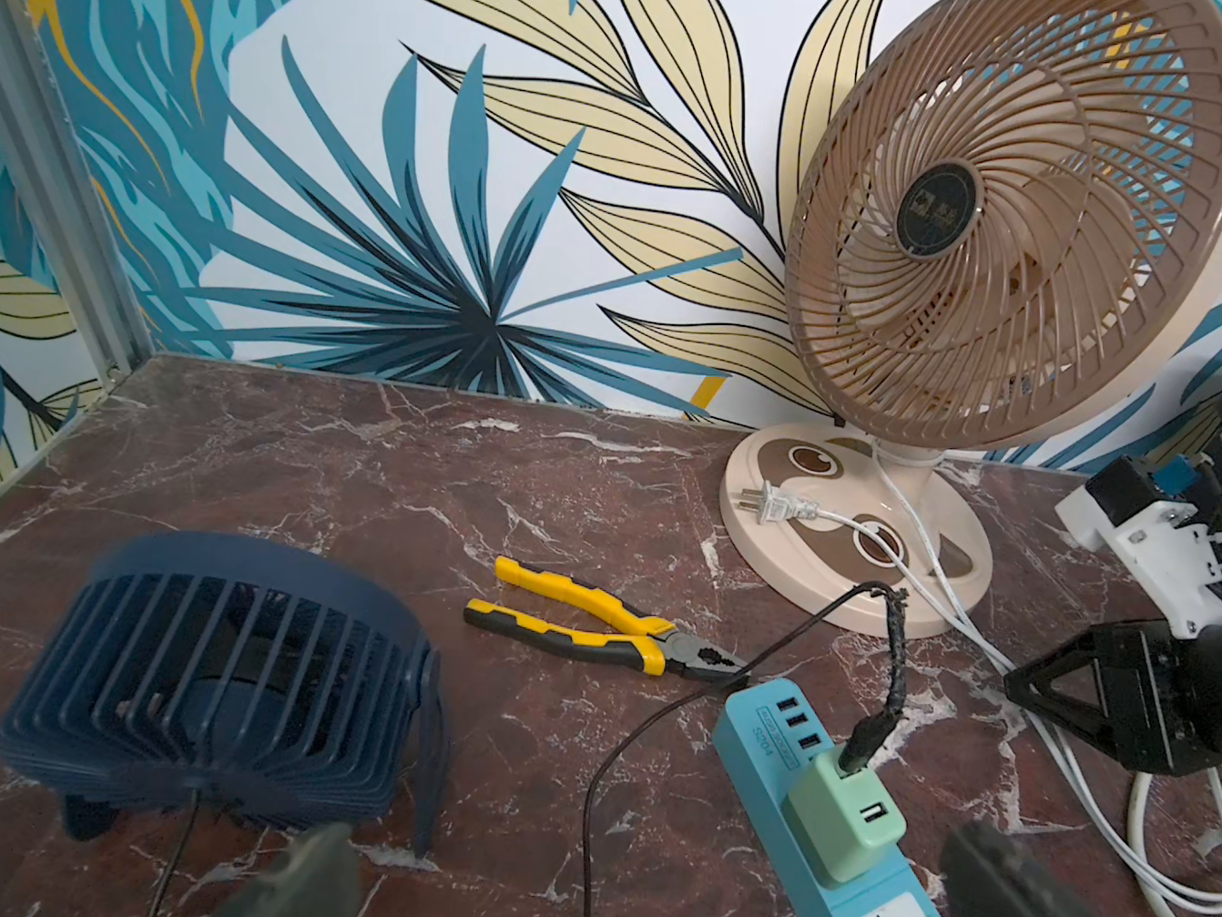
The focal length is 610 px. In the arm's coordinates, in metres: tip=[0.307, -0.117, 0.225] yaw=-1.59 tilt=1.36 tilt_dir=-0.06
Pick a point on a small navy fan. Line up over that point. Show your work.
Small navy fan: pixel (218, 694)
Going straight down, the gripper lands: below the image
Offset right in the image ≈ -0.117 m
Offset up in the image ≈ 0.070 m
Image right, in the arm's axes = (cos(yaw), sin(yaw)) = (cos(-1.59), sin(-1.59)) = (-0.019, -1.000)
Image up, in the arm's axes = (-sin(yaw), cos(yaw)) = (1.000, -0.019)
Move = offset right * image right + offset up * image up = -0.117 * (-0.019, -1.000) + 0.070 * (1.000, -0.019) = (0.072, 0.116) m
New position = tip + move = (0.307, -0.117) + (0.072, 0.116) = (0.379, -0.001) m
Distance to move = sqrt(0.072^2 + 0.116^2) = 0.137 m
Already lined up (within 0.02 m)? 0.137 >= 0.02, so no
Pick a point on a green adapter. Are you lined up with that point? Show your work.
Green adapter: pixel (842, 812)
Going straight down, the gripper lands: below the image
Offset right in the image ≈ 0.113 m
Offset up in the image ≈ 0.079 m
Image right, in the arm's axes = (cos(yaw), sin(yaw)) = (cos(-1.59), sin(-1.59)) = (-0.019, -1.000)
Image up, in the arm's axes = (-sin(yaw), cos(yaw)) = (1.000, -0.019)
Move = offset right * image right + offset up * image up = 0.113 * (-0.019, -1.000) + 0.079 * (1.000, -0.019) = (0.077, -0.115) m
New position = tip + move = (0.307, -0.117) + (0.077, -0.115) = (0.384, -0.232) m
Distance to move = sqrt(0.077^2 + (-0.115)^2) = 0.138 m
Lined up (within 0.02 m)? 0.138 >= 0.02, so no
